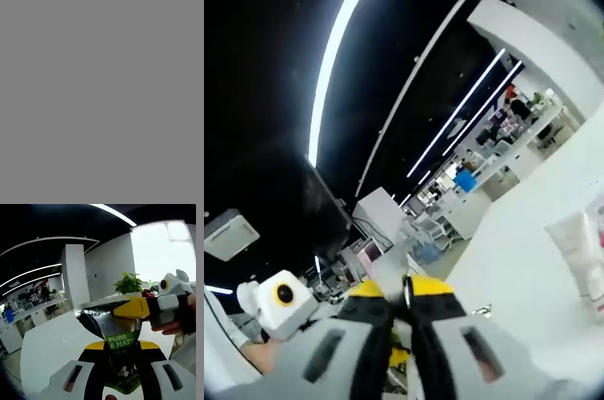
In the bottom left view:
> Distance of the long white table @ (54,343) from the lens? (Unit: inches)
20.2 inches
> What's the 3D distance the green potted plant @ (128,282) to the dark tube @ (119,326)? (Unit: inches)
37.4 inches
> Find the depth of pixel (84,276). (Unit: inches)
114.6 inches
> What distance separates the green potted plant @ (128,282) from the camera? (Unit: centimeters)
95.2 centimeters
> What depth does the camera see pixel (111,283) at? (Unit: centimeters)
292.5 centimeters
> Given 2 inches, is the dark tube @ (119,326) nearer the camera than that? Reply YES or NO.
NO
